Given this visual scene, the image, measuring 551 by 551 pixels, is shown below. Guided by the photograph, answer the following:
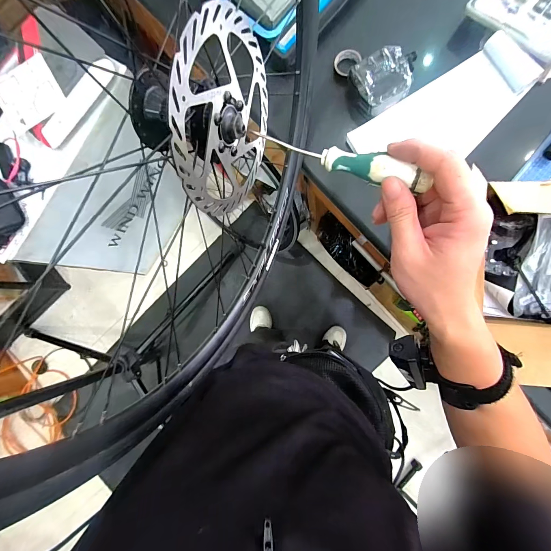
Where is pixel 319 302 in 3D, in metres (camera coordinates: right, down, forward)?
(0.224, 0.137, 1.415)

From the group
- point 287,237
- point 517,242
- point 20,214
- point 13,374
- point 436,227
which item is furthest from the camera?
point 13,374

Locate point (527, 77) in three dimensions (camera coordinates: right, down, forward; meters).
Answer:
(0.437, -0.341, 0.482)

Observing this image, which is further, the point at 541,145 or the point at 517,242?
the point at 541,145

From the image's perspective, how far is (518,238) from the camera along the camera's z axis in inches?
17.79

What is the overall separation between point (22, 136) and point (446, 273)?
1199 mm

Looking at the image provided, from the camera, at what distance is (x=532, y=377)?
0.415m

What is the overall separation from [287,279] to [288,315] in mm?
181

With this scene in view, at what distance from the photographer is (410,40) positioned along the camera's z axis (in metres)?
0.603

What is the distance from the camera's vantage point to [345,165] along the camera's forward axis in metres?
0.229

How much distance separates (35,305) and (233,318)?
66.55 inches

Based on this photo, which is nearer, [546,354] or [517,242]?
[546,354]

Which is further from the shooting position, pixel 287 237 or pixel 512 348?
pixel 287 237

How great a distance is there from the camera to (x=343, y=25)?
1.938 feet

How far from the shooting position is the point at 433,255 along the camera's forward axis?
0.651 ft

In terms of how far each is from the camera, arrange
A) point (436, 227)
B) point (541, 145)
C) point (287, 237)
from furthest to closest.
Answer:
1. point (287, 237)
2. point (541, 145)
3. point (436, 227)

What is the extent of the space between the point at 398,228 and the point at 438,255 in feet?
0.114

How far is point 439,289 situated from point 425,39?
65.7 cm

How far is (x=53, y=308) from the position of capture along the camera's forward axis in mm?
1671

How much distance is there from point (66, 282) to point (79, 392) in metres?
0.606

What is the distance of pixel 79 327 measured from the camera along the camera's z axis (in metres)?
1.624

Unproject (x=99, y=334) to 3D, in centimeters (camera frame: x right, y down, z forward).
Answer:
(-95.7, 32.9, 160.6)

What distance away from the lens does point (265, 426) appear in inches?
11.05
